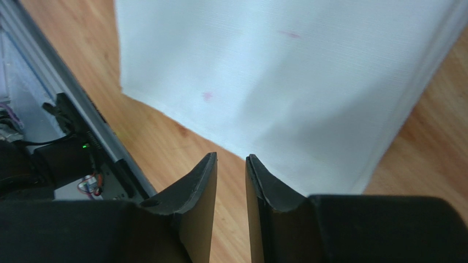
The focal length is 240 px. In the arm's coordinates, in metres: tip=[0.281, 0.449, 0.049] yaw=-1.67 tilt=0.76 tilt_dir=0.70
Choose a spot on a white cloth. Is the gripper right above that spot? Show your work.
White cloth: pixel (291, 78)
Going straight down, the gripper lands at: (262, 135)
Gap right in the picture ≈ 0.020 m
Gap up in the picture ≈ 0.045 m
Picture right, in the arm's axes = (cos(yaw), sin(yaw)) = (cos(-1.67), sin(-1.67)) = (-0.099, -0.995)
Picture up, in the arm's axes = (-sin(yaw), cos(yaw)) = (0.995, -0.099)
Move = gap right × picture right + gap up × picture up = 0.020 × (-0.099, -0.995) + 0.045 × (0.995, -0.099) = (0.043, -0.024) m
New position = tip + move = (0.281, 0.449) + (0.043, -0.024) = (0.324, 0.425) m
Distance to move = √(0.043² + (-0.024)²) = 0.049 m
Lined up (within 0.02 m)? 0.049 ≥ 0.02, so no
